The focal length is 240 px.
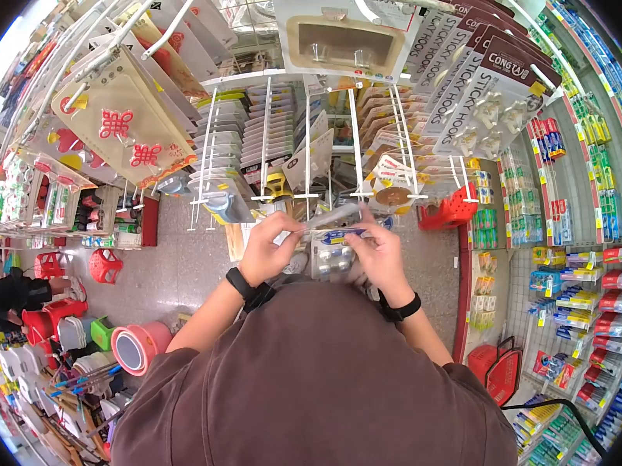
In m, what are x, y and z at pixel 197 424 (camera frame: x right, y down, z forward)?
(-0.099, 0.166, 0.140)

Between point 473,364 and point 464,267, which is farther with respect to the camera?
point 464,267

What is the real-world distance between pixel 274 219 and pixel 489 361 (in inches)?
65.71

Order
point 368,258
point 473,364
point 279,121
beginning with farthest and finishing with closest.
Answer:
point 473,364 > point 279,121 > point 368,258

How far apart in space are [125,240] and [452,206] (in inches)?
88.33

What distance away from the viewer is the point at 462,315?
139.4 centimetres

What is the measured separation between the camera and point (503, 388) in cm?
101.1

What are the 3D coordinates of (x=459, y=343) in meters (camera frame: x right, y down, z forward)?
(1.077, 0.792, 1.362)

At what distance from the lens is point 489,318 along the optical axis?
1196 millimetres

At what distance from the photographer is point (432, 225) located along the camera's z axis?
1.502 meters

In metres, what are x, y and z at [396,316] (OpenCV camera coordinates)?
(0.139, 0.136, 0.355)

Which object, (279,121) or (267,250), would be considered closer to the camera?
(267,250)

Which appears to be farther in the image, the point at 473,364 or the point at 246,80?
the point at 473,364

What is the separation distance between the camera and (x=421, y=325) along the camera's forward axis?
0.355 metres

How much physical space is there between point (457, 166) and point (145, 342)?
1.843 metres

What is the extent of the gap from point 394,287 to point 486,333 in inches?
64.07

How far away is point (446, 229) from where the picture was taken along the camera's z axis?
1560 mm

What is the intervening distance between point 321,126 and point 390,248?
0.873 ft

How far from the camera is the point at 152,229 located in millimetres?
1521

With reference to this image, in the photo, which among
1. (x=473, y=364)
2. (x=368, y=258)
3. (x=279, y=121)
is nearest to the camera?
(x=368, y=258)

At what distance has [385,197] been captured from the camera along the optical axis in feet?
1.582

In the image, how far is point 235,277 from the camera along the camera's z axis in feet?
1.263

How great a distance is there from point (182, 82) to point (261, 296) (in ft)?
1.235
